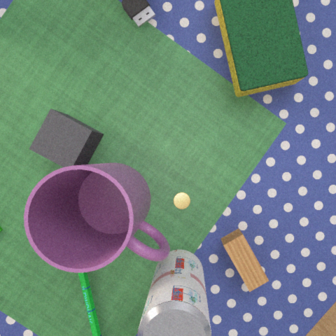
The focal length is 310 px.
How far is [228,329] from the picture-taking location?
13.97 inches

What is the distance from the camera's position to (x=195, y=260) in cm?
32.9

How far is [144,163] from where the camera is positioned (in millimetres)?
354

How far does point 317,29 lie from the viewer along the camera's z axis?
13.25 inches

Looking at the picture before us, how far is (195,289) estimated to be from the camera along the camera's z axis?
0.253 metres

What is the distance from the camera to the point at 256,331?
353 mm

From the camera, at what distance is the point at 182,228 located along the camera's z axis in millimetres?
354

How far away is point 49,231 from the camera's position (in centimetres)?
27.8

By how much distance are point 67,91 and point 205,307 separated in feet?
0.861

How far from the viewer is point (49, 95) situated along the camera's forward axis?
35.9 centimetres

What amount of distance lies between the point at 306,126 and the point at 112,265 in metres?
0.268

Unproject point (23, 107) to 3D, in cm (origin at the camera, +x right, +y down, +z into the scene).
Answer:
(-15.5, -6.6, 36.1)

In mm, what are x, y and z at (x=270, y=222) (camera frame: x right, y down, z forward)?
(117, 62, 347)

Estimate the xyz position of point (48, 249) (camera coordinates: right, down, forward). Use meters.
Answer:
(-0.093, 0.064, 0.259)
